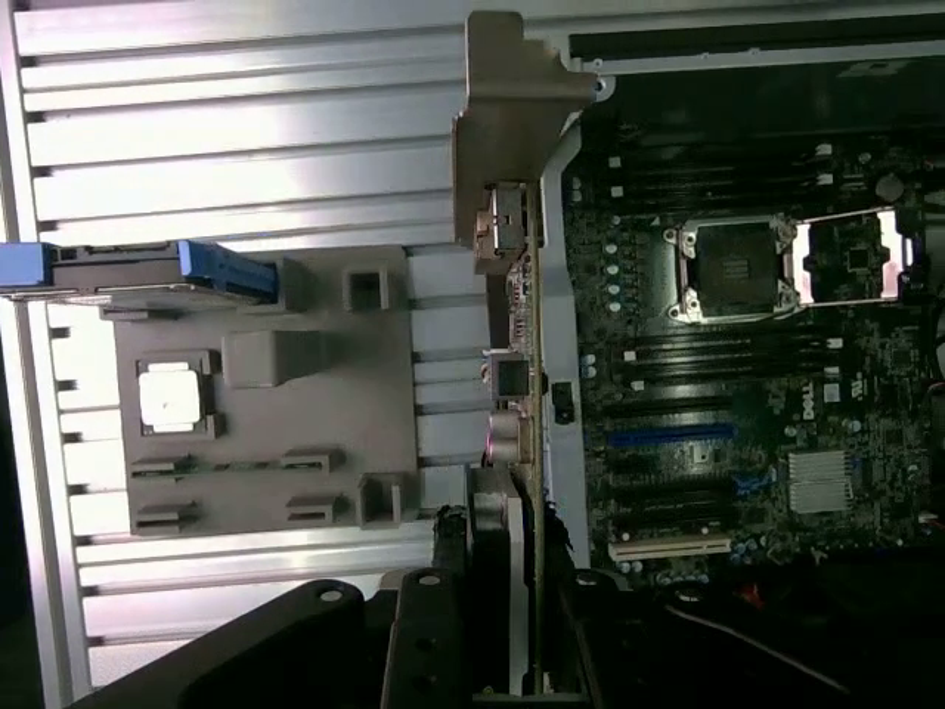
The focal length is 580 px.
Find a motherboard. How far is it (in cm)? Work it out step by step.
Location: (759, 375)
Edge pixels: (751, 144), (751, 563)
Span in pixels = 563 − 144 = 419 px
Real span ≈ 30.7 cm
Distance = focal length × real span / span in pixels = 580 × 30.7 / 419 = 42.5 cm
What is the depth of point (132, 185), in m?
0.434
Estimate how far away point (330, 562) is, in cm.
44.7
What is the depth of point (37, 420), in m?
0.444
